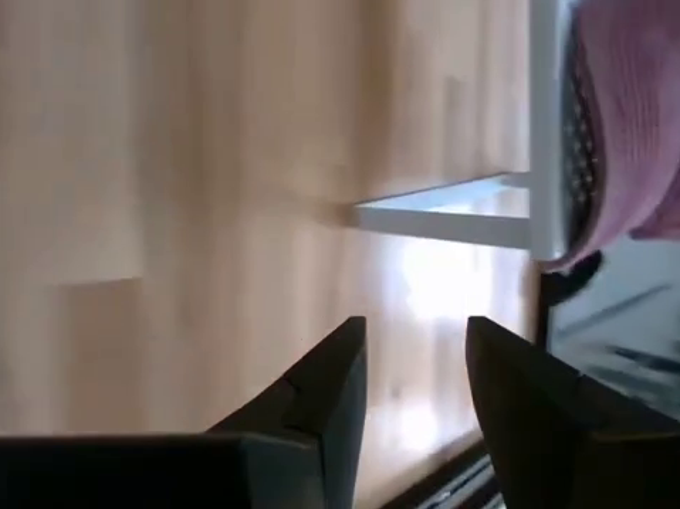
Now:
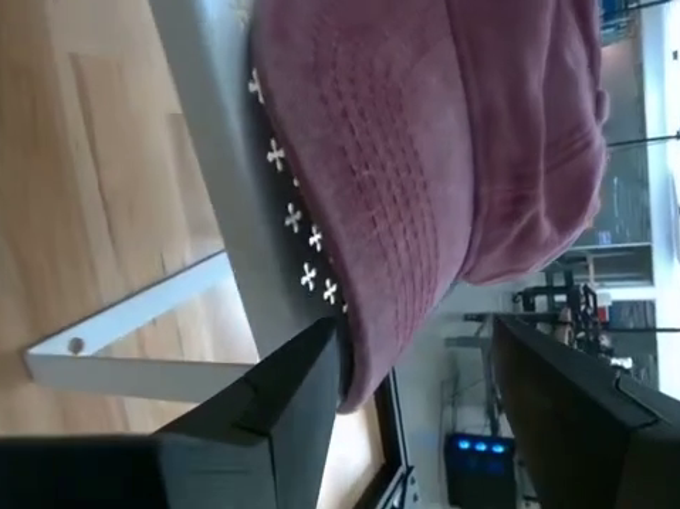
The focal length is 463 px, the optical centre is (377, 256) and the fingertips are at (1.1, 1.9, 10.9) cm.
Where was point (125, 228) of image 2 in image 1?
[412, 149]
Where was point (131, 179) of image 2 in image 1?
[420, 116]
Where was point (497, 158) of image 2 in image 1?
out of view
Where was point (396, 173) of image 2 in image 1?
[643, 110]
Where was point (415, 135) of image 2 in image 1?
[655, 92]
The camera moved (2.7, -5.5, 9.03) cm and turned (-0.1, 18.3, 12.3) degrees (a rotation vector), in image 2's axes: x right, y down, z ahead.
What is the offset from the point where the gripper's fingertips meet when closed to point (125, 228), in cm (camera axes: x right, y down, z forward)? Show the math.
Same point in image 1: (412, 149)
Lens distortion: small
Corrected for the turn = (412, 149) rotated by (0.1, -18.3, -12.3) degrees = (238, 155)
Parallax in x = 238 − 125 = 113 px
Pixels from centre = 238 − 377 = -139 px
Depth = (focal length × move right − pixels from centre × move ahead) / parallax = (463 × 2.7 − (-139) × 9.03) / 113 = (1250.1 − (-1255.17)) / 113 = 2505.27 / 113 = 22.2 cm
Right of the camera = (x − centre x) × depth / focal length = (125 − 377) × 22.2 / 463 = -12.1 cm
Down from the camera = (y − centre y) × depth / focal length = (228 − 256) × 22.2 / 463 = -1.3 cm
Offset = (right, down, depth) − fingertips = (-12.1, -1.3, 22.2) − (1.1, 1.9, 10.9) = (-13.2, -3.2, 11.3) cm
Between the fingers? no
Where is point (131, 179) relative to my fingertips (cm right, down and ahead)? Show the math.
Same point in image 1: (420, 116)
Lens distortion: small
Corrected for the turn = (420, 116) rotated by (0.1, -18.3, -12.3) degrees = (239, 121)
Parallax in x = 239 − 131 = 108 px
Pixels from centre = 239 − 377 = -138 px
Depth = (focal length × move right − pixels from centre × move ahead) / parallax = (463 × 2.7 − (-138) × 9.03) / 108 = (1250.1 − (-1246.14)) / 108 = 2496.24 / 108 = 23.1 cm
Right of the camera = (x − centre x) × depth / focal length = (131 − 377) × 23.1 / 463 = -12.3 cm
Down from the camera = (y − centre y) × depth / focal length = (179 − 256) × 23.1 / 463 = -3.8 cm
Offset = (right, down, depth) − fingertips = (-12.3, -3.8, 23.1) − (1.1, 1.9, 10.9) = (-13.4, -5.7, 12.2) cm
Between the fingers? no
